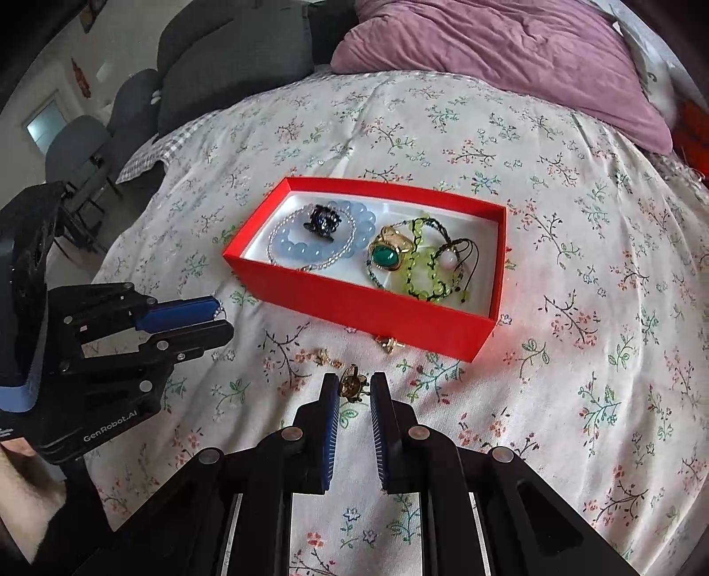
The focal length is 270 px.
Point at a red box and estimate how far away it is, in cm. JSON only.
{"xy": [454, 332], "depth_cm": 14.2}
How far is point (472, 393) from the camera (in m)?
0.152
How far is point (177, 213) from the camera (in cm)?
35.6
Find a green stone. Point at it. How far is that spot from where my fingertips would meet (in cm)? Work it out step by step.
Where the fingertips would meet: pixel (358, 387), depth ≈ 12.9 cm
Green stone: pixel (385, 257), depth ≈ 15.9 cm
Forward = object depth - fingertip depth = 15.9 - 12.9 = 3.0 cm
Right of the fingertips ≈ 1.6 cm
Down from the fingertips ≈ -6.9 cm
Straight-line distance = √(forward² + right² + down²) = √(3.0² + 1.6² + (-6.9)²) = 7.7 cm
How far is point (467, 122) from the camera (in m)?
0.262
